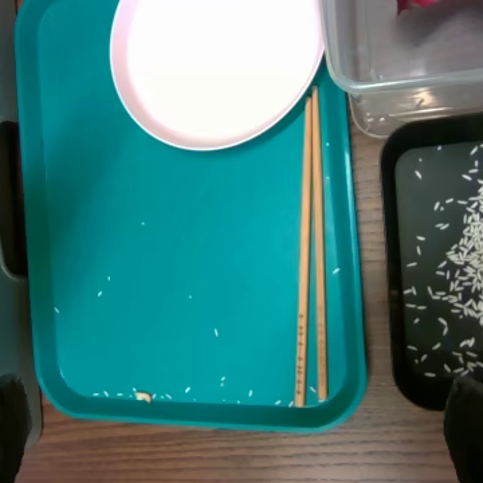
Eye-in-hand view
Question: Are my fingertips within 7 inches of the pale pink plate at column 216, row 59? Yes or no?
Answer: No

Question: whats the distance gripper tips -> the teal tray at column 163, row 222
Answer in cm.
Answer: 29.6 centimeters

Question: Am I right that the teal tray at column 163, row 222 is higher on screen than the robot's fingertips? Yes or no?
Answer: Yes

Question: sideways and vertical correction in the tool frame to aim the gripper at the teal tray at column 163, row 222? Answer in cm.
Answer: Left 6.5 centimeters, down 7.2 centimeters

